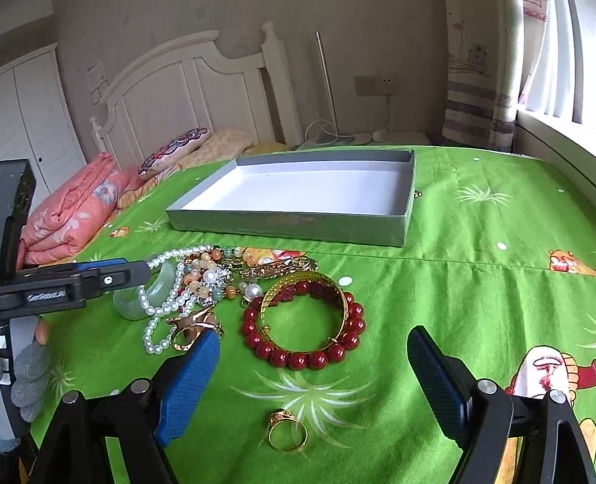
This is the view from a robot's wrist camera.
Q1. How far is pixel <481, 131> away from pixel <464, 240> in millimetres?
A1. ~618 millimeters

Q2. Distance from pixel <477, 84> to pixel <338, 42> in millimetres?
A2. ~587 millimeters

Q3. Check the photo: how much farther is pixel <405, 83> than pixel <481, 131> in millimetres?
A3. ~285 millimeters

Q4. camera to pixel <477, 84> distance pls
Give it in millimetres.
A4. ~534 millimeters

